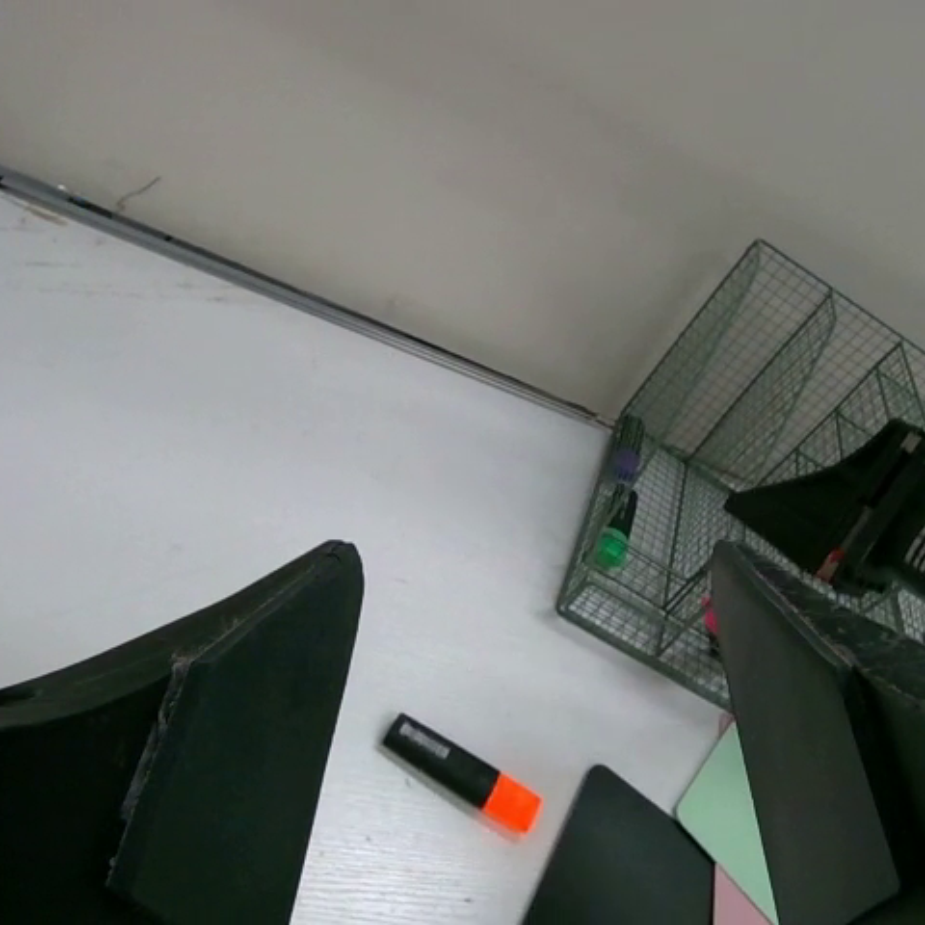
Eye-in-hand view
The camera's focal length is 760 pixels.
the orange highlighter left-right offset (millimeters) = left 84
